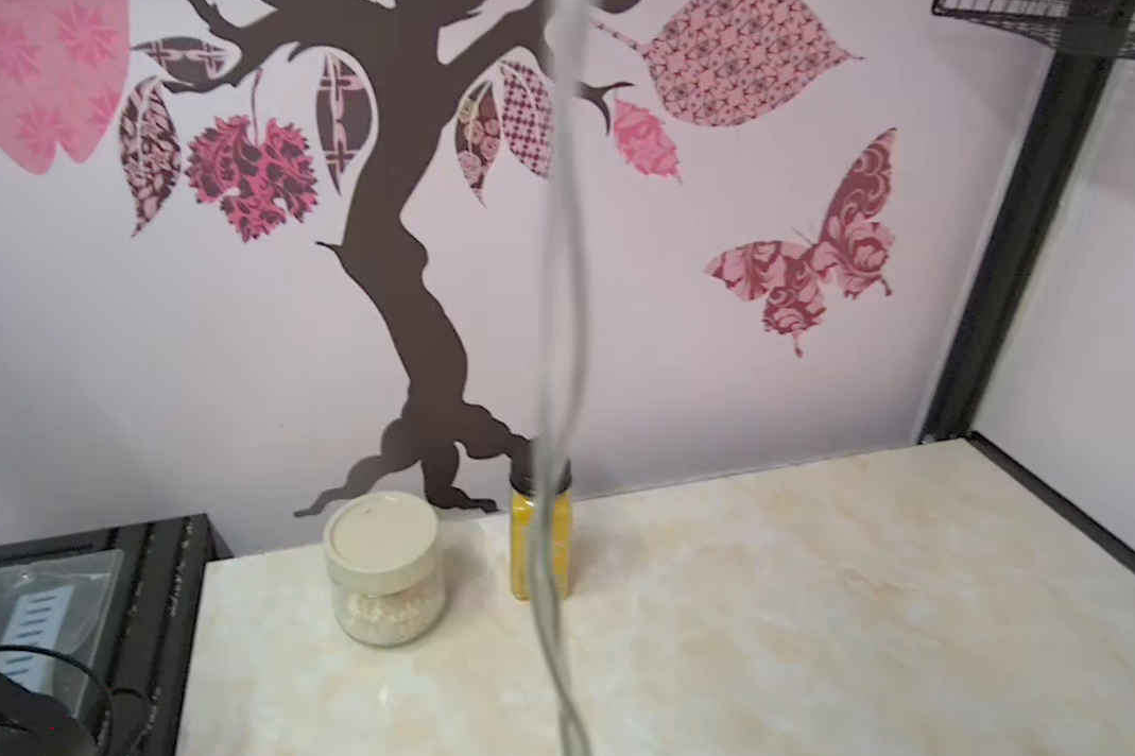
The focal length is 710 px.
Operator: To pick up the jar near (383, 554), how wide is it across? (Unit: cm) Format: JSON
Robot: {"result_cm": 7.7}
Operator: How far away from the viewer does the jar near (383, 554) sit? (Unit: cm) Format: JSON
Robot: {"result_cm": 49.4}
